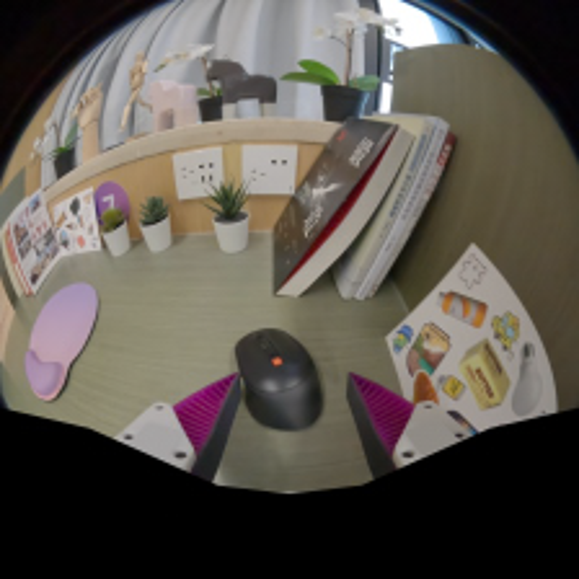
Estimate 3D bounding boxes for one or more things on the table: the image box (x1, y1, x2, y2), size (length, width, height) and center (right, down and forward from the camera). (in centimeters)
- black computer mouse: [235, 328, 323, 429], [10.1, 6.4, 3.4], [-1.1, 8.0, 19.4] cm

